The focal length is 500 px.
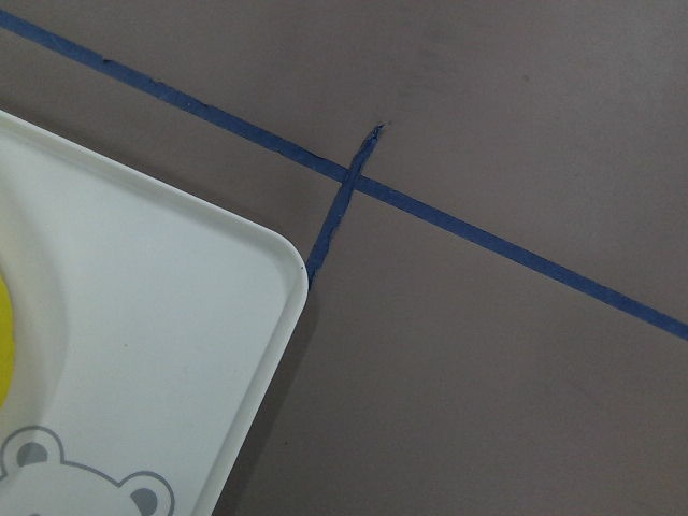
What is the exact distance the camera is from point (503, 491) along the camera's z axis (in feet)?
1.022

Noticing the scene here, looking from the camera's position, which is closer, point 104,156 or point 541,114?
point 104,156

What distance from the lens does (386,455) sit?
306 mm

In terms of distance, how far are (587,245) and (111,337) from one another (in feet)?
0.989

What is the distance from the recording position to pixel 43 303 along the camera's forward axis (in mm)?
289

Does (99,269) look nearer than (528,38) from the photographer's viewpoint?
Yes

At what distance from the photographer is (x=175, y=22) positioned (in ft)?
1.010

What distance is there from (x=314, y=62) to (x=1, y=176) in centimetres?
19.8

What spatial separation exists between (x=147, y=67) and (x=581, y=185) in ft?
0.934

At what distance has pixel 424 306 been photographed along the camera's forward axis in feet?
1.028

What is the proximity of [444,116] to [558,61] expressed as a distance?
0.088 meters

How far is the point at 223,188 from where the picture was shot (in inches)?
12.00

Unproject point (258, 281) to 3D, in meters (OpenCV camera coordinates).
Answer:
(-0.052, 0.012, 0.300)

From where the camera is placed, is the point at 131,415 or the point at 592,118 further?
the point at 592,118

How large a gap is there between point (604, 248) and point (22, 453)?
376mm

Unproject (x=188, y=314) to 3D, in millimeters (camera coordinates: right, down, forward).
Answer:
(-92, 32, 296)

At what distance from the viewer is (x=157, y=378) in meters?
0.292

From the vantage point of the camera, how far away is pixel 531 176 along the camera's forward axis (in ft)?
1.066

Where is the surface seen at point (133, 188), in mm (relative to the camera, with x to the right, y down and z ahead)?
(-125, -43, 296)

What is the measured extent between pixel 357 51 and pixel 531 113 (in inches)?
4.74

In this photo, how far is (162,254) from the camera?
297 millimetres
